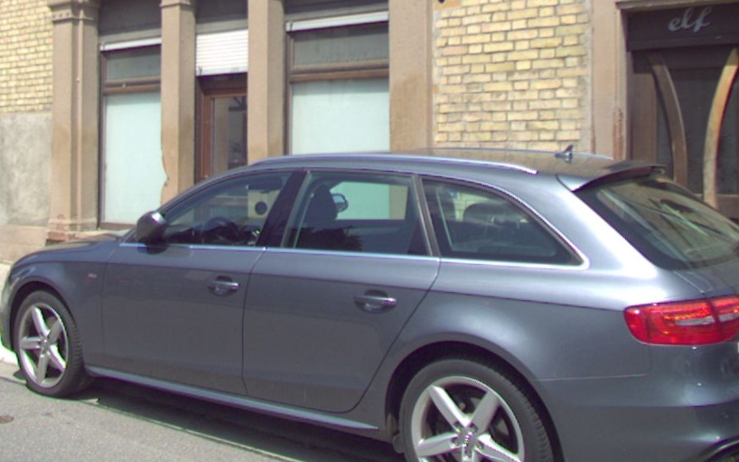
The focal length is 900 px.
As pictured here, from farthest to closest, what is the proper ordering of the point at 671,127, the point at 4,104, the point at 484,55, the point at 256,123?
the point at 4,104 → the point at 256,123 → the point at 484,55 → the point at 671,127

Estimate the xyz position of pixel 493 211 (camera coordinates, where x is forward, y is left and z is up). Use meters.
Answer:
(4.06, -0.53, 0.09)

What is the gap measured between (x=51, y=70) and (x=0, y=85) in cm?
114

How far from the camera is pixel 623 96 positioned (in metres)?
6.69

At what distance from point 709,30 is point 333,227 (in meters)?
3.42

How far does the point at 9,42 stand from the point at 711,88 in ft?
26.4

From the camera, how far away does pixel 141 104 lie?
32.6ft

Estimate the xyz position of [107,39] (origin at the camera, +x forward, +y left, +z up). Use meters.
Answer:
(10.06, 3.05, 2.16)

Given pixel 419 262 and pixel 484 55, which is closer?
pixel 419 262

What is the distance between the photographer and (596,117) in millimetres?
6746

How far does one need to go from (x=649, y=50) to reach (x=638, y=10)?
11.9 inches

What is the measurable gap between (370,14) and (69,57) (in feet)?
12.9

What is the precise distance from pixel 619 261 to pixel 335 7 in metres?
5.34

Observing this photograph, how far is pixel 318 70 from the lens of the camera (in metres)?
8.48

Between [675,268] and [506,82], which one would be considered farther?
[506,82]

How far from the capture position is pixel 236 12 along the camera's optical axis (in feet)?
29.4

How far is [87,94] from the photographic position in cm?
1009

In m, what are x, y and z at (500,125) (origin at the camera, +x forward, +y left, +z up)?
(7.20, -1.00, 0.81)

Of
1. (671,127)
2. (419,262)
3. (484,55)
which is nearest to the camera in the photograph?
(419,262)

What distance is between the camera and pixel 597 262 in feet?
11.7

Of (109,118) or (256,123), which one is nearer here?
(256,123)

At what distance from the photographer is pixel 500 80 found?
7184 mm

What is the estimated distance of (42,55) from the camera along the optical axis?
10.3 meters
